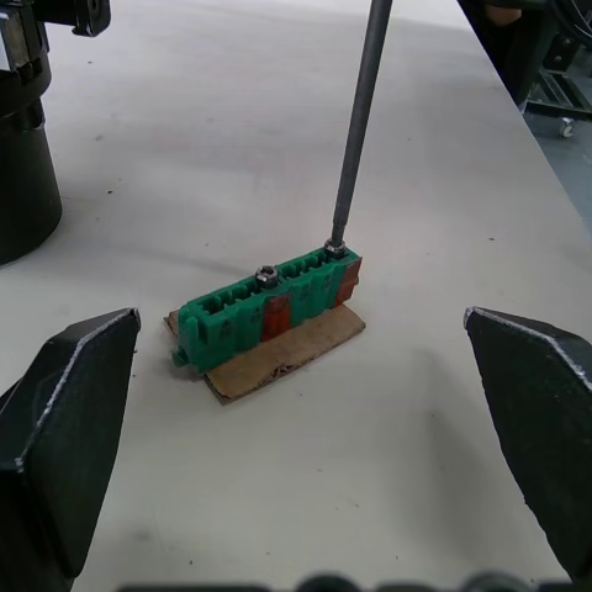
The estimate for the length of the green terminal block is 4.8 cm.
